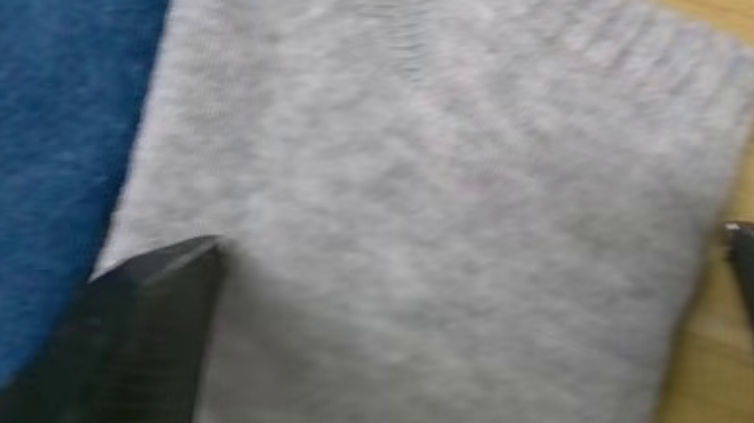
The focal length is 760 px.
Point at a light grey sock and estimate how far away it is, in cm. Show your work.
Pixel: (460, 152)
Endpoints: (134, 162), (683, 307)
Size in pixels = sqrt((683 - 134)**2 + (307 - 162)**2) = 568 px
Physical size ~ 7.7 cm
Depth = focal length * physical size / size in pixels = 760 * 7.7 / 568 = 10.3 cm
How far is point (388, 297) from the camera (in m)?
0.097
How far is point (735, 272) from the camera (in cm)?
9.7
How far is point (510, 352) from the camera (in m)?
0.095
